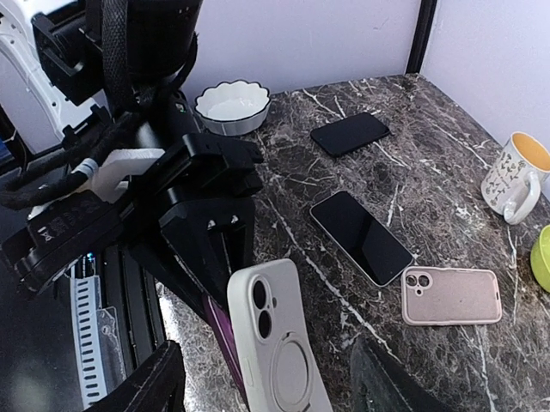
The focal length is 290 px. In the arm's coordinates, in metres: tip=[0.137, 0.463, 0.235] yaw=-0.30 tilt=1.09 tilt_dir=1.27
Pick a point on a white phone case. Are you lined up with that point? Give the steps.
White phone case: at (281, 377)
Spot straight below the gripper: (268, 371)
Offset right in the picture ≈ 0.007 m
Offset up in the picture ≈ -0.002 m
Picture right, in the arm's axes = (cos(yaw), sin(yaw)) = (cos(-0.30), sin(-0.30)) = (0.955, -0.296)
Picture up, in the arm's axes = (-sin(yaw), cos(yaw)) = (0.296, 0.955)
Move = offset right · picture right + offset up · picture up = 0.007 · (0.955, -0.296) + (-0.002) · (0.296, 0.955) = (0.006, -0.004) m
New position = tip + move = (0.137, 0.463) + (0.006, -0.004) = (0.143, 0.459) m
Distance to move = √(0.006² + (-0.004)²) = 0.007 m
Lined up (within 0.02 m)? 0.007 < 0.02, so yes
